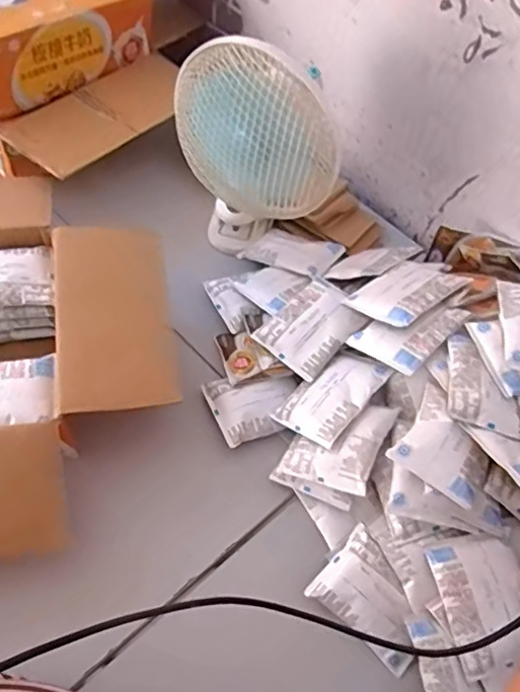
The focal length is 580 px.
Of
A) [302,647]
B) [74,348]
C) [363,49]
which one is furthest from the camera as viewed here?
[363,49]

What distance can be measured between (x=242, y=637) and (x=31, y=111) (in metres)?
0.77

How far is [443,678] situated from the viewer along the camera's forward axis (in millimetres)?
540

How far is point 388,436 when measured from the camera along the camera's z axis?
66.8cm

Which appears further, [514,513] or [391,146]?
[391,146]

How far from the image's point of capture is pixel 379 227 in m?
0.94

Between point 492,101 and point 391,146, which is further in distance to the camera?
point 391,146

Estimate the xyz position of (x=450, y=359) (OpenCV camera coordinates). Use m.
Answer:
(0.213, 0.019, 0.665)

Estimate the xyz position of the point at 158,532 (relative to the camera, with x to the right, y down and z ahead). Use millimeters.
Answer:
(-119, 220, 649)

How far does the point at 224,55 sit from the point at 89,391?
39.4 centimetres

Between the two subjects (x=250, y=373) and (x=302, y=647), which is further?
(x=250, y=373)

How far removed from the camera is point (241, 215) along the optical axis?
33.86 inches

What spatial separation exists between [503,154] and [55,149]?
0.59 m

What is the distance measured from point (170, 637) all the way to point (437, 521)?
311mm

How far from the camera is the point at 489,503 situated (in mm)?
600

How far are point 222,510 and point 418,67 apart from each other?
2.001 ft

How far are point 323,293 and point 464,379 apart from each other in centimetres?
20.7

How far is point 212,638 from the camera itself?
1.931 ft

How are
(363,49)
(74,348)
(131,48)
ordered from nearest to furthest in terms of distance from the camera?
(74,348)
(363,49)
(131,48)

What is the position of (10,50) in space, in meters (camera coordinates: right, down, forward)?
(-0.327, -0.380, 0.787)

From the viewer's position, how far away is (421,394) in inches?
26.40

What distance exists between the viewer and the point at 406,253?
806 mm

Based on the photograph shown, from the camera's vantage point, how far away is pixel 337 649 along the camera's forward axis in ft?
1.94
